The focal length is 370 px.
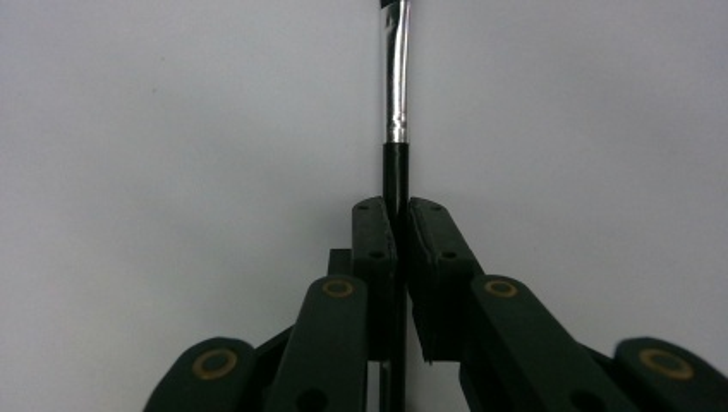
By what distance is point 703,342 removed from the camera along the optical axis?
0.107 metres

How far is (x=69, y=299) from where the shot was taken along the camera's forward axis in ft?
0.349

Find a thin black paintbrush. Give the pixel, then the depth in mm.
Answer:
[395, 84], 106 mm

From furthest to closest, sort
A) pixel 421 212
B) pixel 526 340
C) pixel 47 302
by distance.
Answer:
pixel 47 302 → pixel 421 212 → pixel 526 340

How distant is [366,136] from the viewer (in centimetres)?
10.7

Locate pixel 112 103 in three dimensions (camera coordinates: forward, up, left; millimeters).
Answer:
(107, 29, 72)

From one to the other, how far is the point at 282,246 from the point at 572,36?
0.339 ft

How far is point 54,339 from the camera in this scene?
0.348ft

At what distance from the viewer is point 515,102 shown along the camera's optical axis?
10.7 centimetres

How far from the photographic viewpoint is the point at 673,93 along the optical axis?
107 mm

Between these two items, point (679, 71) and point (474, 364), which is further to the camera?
point (679, 71)

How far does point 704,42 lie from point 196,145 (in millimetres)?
149

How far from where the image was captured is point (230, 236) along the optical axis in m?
0.107

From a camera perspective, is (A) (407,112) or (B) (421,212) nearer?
(B) (421,212)

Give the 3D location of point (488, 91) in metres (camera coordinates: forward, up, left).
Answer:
(0.107, 0.033, -0.036)

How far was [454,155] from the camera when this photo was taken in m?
0.107

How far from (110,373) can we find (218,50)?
9.8 centimetres
